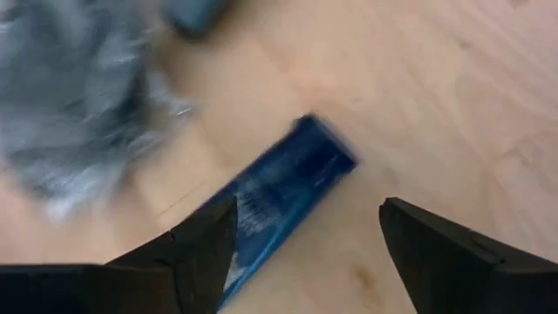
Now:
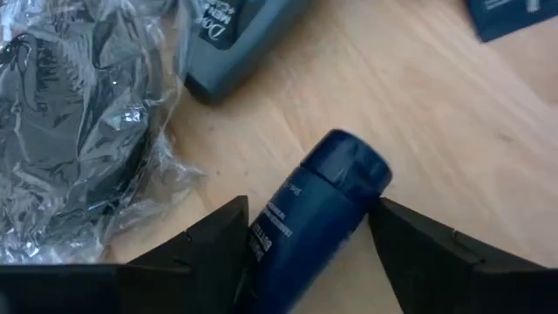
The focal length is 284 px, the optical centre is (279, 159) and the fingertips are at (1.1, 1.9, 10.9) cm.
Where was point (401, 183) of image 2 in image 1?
[369, 105]
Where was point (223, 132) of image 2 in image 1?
[210, 67]
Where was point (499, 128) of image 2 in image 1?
[459, 35]
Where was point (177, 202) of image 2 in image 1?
[176, 131]
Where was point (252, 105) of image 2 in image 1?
[234, 41]
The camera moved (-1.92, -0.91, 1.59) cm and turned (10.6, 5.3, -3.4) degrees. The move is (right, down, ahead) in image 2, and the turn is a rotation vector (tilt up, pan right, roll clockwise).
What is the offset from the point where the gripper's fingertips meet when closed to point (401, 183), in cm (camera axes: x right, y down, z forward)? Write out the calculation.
Match in image 1: (369, 105)
Lens distortion: small
With the camera's turn undone = (369, 105) rotated by (-10.6, -5.3, 3.4) degrees = (341, 163)
Shift in x = 341 - 401 = -60 px
Pixels from centre = 341 - 279 = 62 px
Depth = (focal length * move right - pixels from centre * move ahead) / shift = (284 * (-1.92) - 62 * 1.59) / (-60) = (-545.28 - 98.58) / (-60) = -643.86 / (-60) = 10.7 cm
Right of the camera = (x - centre x) * depth / focal length = (401 - 279) * 10.7 / 284 = 4.6 cm
Down from the camera = (y - centre y) * depth / focal length = (183 - 159) * 10.7 / 284 = 0.9 cm
Offset = (right, down, depth) - fingertips = (4.6, 0.9, 10.7) - (1.1, 1.9, 10.9) = (3.5, -1.0, -0.2) cm
Would the fingertips close on that exact spot? maybe
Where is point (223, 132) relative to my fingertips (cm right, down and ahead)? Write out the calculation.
Match in image 1: (210, 67)
Lens distortion: small
With the camera's turn undone = (210, 67) rotated by (-10.6, -5.3, 3.4) degrees = (189, 116)
Shift in x = 189 - 223 = -34 px
Pixels from centre = 189 - 279 = -90 px
Depth = (focal length * move right - pixels from centre * move ahead) / shift = (284 * (-1.92) - (-90) * 1.59) / (-34) = (-545.28 - (-143.1)) / (-34) = -402.18 / (-34) = 11.8 cm
Right of the camera = (x - centre x) * depth / focal length = (223 - 279) * 11.8 / 284 = -2.3 cm
Down from the camera = (y - centre y) * depth / focal length = (132 - 159) * 11.8 / 284 = -1.1 cm
Offset = (right, down, depth) - fingertips = (-2.3, -1.1, 11.8) - (1.1, 1.9, 10.9) = (-3.4, -3.0, 0.9) cm
Would the fingertips close on that exact spot? no
